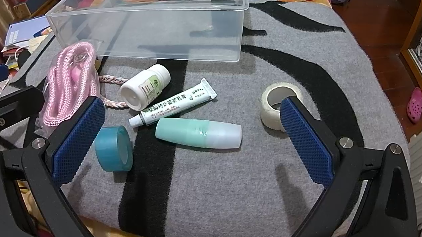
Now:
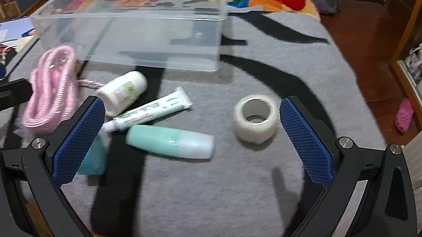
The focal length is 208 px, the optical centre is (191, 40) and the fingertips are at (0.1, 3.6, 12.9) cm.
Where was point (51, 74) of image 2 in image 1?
[71, 71]
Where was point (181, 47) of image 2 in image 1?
[201, 39]
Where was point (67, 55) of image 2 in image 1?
[86, 51]
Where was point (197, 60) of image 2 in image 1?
[219, 51]
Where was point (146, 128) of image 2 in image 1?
[173, 121]
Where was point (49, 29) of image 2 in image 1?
[64, 27]
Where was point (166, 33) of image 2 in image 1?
[185, 26]
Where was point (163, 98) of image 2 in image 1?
[188, 90]
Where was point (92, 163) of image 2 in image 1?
[120, 159]
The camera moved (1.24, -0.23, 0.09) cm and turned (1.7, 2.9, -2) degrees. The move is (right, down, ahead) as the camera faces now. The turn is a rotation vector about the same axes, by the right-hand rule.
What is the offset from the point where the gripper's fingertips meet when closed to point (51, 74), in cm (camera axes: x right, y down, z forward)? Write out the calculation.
In image 1: (71, 71)
Lens distortion: too large to triangulate
Depth by eye ≈ 19.5 cm
Right of the camera ≈ -15.9 cm
Down from the camera ≈ 3.8 cm
Offset = (right, down, depth) - fingertips = (-15.9, 3.8, 19.5) - (0.1, 3.6, 12.9) = (-16.0, 0.2, 6.6) cm
Between the fingers? no
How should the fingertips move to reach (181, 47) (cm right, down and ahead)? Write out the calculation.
In image 1: (201, 39)
Lens distortion: small
With the camera's turn undone = (201, 39) rotated by (-1.7, -2.9, 2) degrees = (190, 45)
Shift in x = 190 - 181 = 9 px, too small to triangulate
Depth by eye ≈ 21.6 cm
Right of the camera = (x - centre x) * depth / focal length = (181 - 191) * 21.6 / 208 = -1.0 cm
Down from the camera = (y - centre y) * depth / focal length = (47 - 40) * 21.6 / 208 = 0.7 cm
Offset = (right, down, depth) - fingertips = (-1.0, 0.7, 21.6) - (0.1, 3.6, 12.9) = (-1.1, -2.9, 8.7) cm
Between the fingers? no
